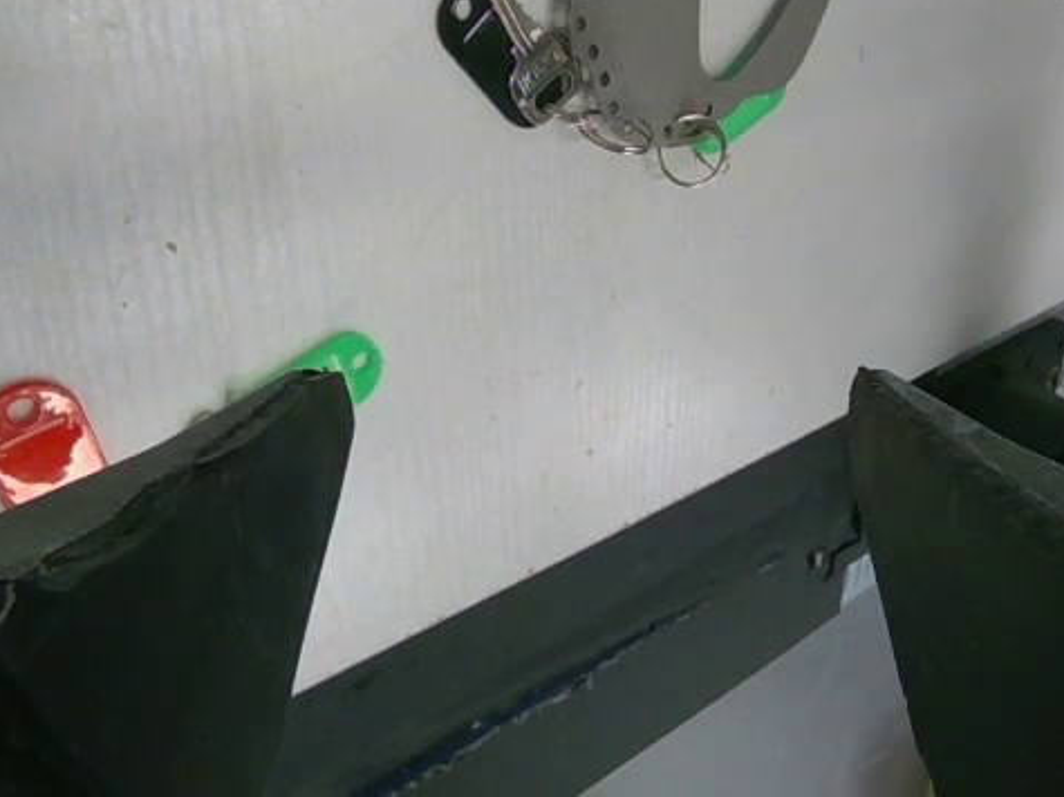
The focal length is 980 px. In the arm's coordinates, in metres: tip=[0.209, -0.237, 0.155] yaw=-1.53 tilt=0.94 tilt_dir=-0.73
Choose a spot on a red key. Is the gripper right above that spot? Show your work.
Red key: pixel (39, 444)
Spot straight below the gripper: (248, 251)
Gap right in the picture ≈ -0.051 m
Gap up in the picture ≈ -0.037 m
Picture right, in the arm's axes = (cos(yaw), sin(yaw)) = (cos(-1.53), sin(-1.53)) = (0.041, -0.999)
Picture up, in the arm's axes = (-sin(yaw), cos(yaw)) = (0.999, 0.041)
Move = gap right × picture right + gap up × picture up = -0.051 × (0.041, -0.999) + (-0.037) × (0.999, 0.041) = (-0.039, 0.049) m
Target = tip + move = (0.209, -0.237) + (-0.039, 0.049) = (0.170, -0.188) m
Length of the move = √((-0.039)² + 0.049²) = 0.063 m
Lined up (within 0.02 m)? 0.063 ≥ 0.02, so no
